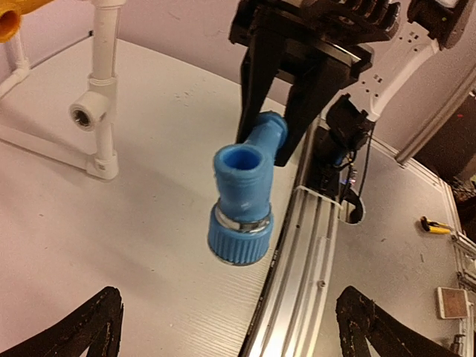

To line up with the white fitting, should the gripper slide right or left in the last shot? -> left
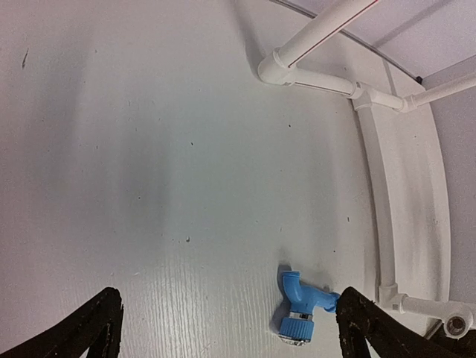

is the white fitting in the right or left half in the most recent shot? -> right
